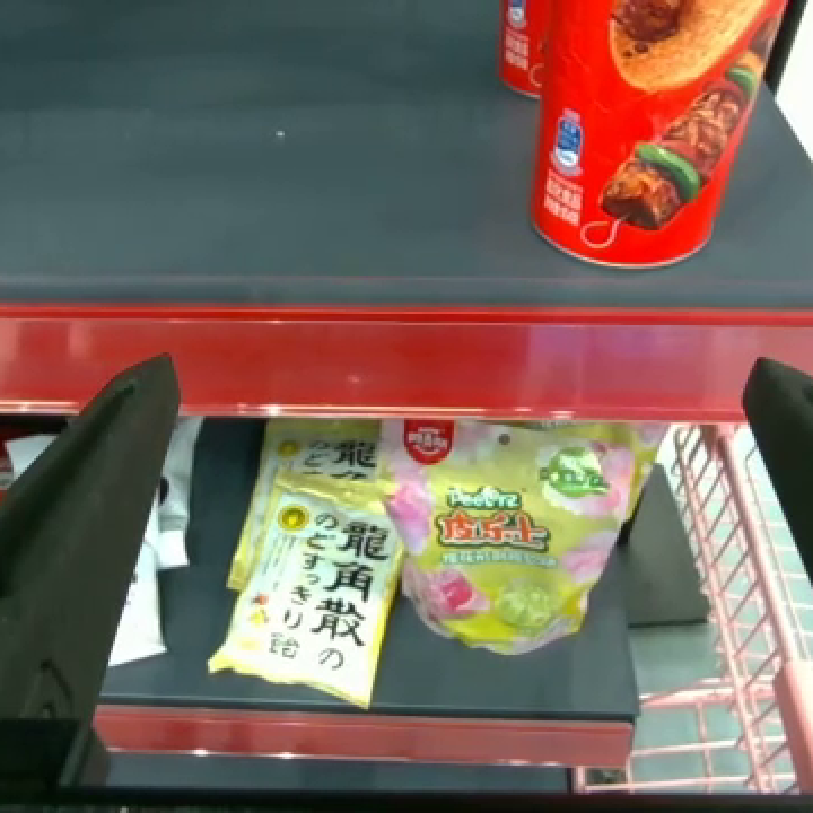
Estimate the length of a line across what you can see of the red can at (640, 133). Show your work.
Actual size ~ 6.1 cm
Edges: (537, 131), (743, 135)
Size in pixels = sqrt((743 - 537)**2 + (135 - 131)**2) = 206 px
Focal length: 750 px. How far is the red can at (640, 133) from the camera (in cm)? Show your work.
Depth = focal length * actual size / size in pixels = 750 * 6.1 / 206 = 22.2 cm
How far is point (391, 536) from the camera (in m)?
0.640
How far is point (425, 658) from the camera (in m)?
0.595
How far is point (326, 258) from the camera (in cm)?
26.1
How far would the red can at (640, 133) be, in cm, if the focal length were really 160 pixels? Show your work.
Depth = focal length * actual size / size in pixels = 160 * 6.1 / 206 = 4.7 cm
